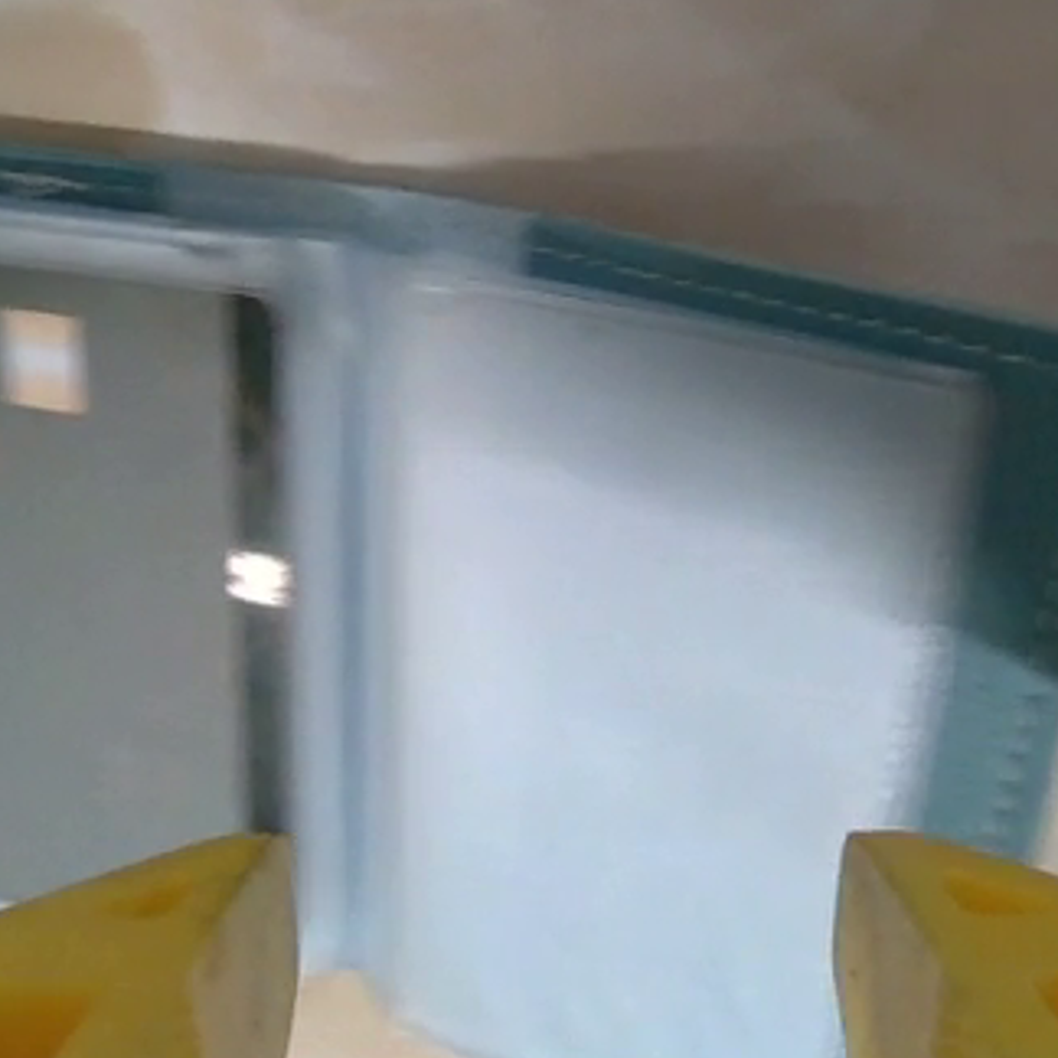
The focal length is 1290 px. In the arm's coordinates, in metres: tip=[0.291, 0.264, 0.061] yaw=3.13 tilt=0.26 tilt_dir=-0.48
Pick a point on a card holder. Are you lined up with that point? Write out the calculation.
Card holder: at (563, 573)
Going straight down, the gripper lands at: (666, 601)
Gap right in the picture ≈ -0.011 m
Gap up in the picture ≈ 0.002 m
Picture right, in the arm's axes = (cos(yaw), sin(yaw)) = (cos(3.13), sin(3.13)) = (-1.000, 0.012)
Picture up, in the arm's axes = (-sin(yaw), cos(yaw)) = (-0.012, -1.000)
Move = gap right × picture right + gap up × picture up = -0.011 × (-1.000, 0.012) + 0.002 × (-0.012, -1.000) = (0.011, -0.002) m
New position = tip + move = (0.291, 0.264) + (0.011, -0.002) = (0.302, 0.262) m
Length of the move = √(0.011² + (-0.002)²) = 0.011 m
Lined up (within 0.02 m)? 0.011 < 0.02, so yes
